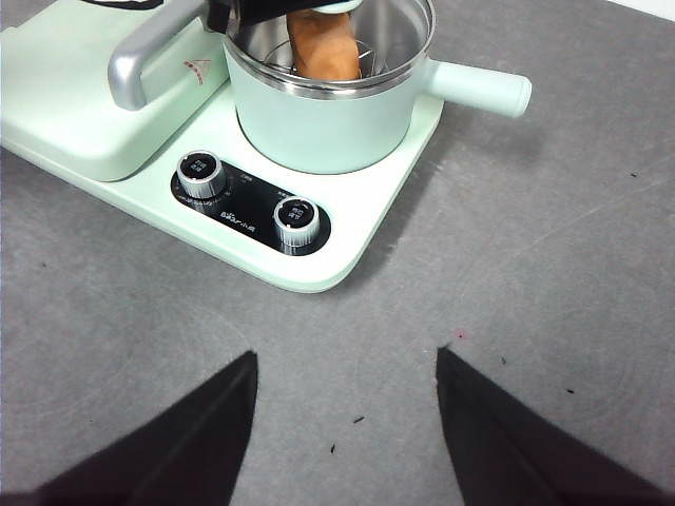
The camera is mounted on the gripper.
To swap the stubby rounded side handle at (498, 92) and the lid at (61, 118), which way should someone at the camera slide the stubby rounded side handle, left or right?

left

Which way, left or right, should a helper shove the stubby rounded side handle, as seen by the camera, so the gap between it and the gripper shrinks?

left

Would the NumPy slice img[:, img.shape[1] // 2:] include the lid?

no

